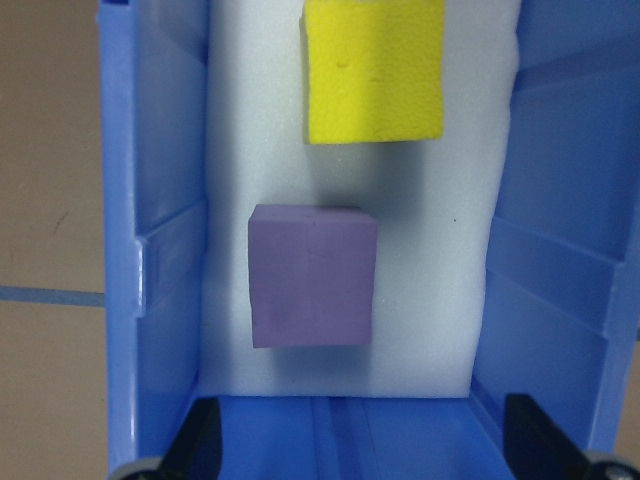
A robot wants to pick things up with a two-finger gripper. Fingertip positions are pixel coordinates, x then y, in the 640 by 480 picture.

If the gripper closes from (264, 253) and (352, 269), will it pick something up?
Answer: No

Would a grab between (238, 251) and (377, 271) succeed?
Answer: Yes

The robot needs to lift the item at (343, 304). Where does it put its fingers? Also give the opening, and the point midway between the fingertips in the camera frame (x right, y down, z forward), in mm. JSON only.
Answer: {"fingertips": [[233, 270], [385, 270]], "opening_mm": 80, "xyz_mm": [-7, 16, 242]}

